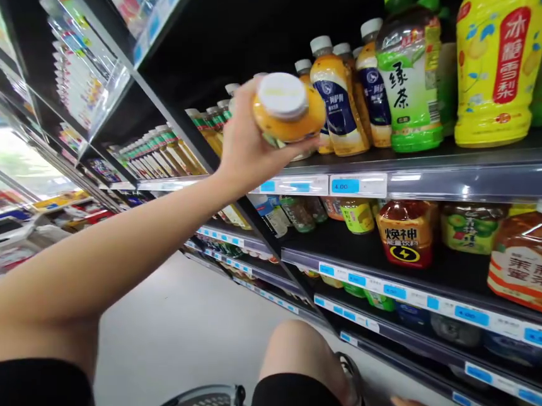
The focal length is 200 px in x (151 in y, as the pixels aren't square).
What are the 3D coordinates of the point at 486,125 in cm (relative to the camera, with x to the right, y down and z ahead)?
(21.8, -10.6, 15.2)

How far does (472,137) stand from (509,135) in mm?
31

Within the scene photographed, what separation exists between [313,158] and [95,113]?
71.5 centimetres

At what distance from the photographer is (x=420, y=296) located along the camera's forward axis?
1.000 feet

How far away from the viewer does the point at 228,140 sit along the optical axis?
0.206 m

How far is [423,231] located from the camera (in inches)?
11.16

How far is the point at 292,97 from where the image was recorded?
0.124 meters

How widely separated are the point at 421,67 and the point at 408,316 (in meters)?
0.681

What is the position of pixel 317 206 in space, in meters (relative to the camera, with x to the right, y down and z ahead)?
(0.142, 0.012, 0.599)

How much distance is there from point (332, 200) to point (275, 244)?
0.234 metres

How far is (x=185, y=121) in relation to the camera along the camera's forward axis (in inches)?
16.92

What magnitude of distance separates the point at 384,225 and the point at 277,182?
214 millimetres

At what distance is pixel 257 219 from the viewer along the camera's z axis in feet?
1.801

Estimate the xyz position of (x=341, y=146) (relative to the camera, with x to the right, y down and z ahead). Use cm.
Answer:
(11.9, -12.9, 31.7)

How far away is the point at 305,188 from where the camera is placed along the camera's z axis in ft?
0.980

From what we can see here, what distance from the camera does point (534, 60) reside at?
112 millimetres

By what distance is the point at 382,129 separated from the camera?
0.285 m

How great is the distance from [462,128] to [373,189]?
13.6 cm
